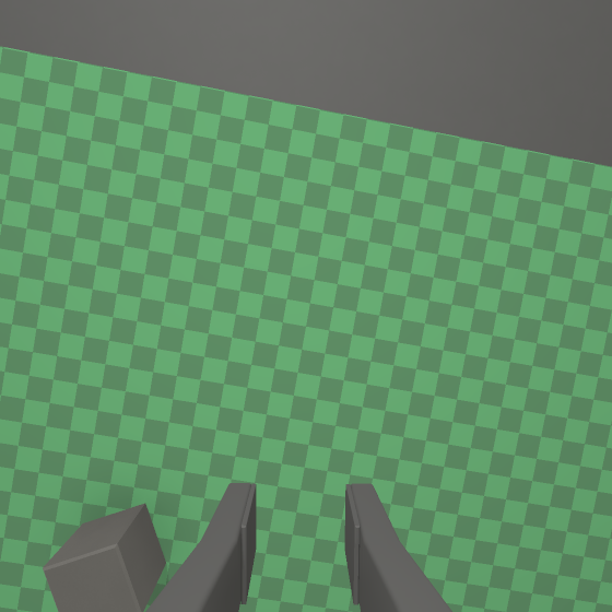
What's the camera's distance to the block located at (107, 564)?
8 inches
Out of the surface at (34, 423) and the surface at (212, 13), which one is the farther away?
The surface at (212, 13)
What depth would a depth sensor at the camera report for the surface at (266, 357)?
10 inches
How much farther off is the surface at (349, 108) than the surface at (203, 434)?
30 inches
